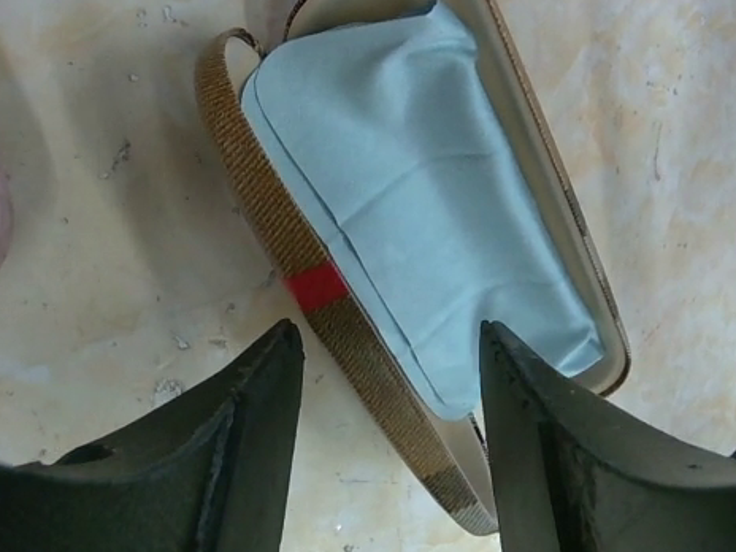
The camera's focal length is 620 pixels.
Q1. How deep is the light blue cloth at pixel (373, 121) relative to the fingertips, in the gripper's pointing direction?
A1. 0.056 m

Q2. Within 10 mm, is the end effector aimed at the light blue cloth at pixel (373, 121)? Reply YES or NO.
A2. NO

